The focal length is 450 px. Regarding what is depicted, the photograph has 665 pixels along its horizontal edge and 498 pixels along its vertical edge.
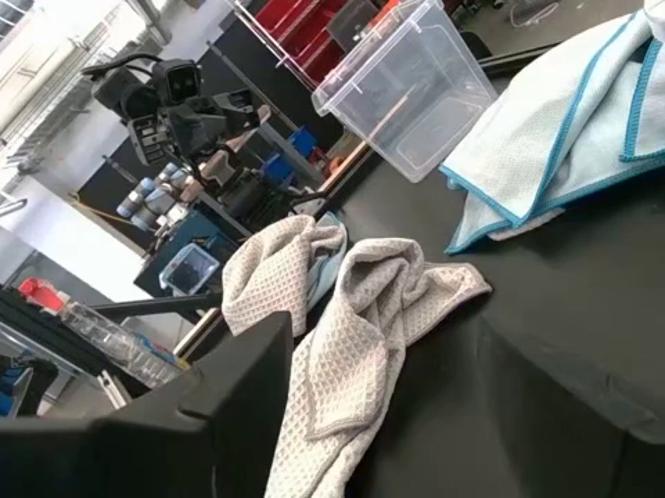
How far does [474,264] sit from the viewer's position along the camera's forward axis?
360 mm

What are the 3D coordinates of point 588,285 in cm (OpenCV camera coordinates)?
(15.3, 2.2, 26.2)

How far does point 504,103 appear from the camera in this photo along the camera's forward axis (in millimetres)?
382

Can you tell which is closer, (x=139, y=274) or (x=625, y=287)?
(x=625, y=287)

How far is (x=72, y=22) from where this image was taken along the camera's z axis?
4116 millimetres

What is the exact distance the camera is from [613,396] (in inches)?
2.56

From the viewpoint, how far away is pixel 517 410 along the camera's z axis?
0.084 meters

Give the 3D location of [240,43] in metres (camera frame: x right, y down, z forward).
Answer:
(-0.876, -1.956, 4.275)

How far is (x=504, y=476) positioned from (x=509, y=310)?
110 mm

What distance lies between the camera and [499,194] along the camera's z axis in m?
0.343

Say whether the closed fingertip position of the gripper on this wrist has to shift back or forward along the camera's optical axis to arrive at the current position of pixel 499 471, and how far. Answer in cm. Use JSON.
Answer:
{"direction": "forward", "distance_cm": 12.0}

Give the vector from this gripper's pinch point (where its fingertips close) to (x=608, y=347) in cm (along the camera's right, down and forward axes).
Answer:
(13.1, 3.2, 11.9)

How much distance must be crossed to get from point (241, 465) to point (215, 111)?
1.905 feet

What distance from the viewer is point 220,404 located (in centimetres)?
6.2

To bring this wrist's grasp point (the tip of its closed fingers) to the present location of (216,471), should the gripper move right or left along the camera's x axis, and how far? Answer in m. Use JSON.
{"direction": "left", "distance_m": 0.029}

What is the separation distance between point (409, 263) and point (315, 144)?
446.7 centimetres

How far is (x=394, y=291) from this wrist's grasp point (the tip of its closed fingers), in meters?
0.263

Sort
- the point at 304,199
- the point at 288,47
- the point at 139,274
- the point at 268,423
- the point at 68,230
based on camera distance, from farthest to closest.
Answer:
1. the point at 68,230
2. the point at 288,47
3. the point at 139,274
4. the point at 304,199
5. the point at 268,423

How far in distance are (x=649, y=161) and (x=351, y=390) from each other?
0.246 metres

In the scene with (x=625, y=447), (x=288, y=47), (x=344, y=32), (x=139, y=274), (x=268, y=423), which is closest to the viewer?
(x=625, y=447)

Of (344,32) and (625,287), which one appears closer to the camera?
(625,287)

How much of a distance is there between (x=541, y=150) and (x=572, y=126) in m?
0.025

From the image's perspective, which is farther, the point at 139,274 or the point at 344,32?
the point at 344,32

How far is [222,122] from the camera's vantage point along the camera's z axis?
530 millimetres

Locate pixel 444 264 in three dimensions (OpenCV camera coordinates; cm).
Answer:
(9.4, 1.4, 37.6)

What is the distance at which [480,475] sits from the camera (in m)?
0.235
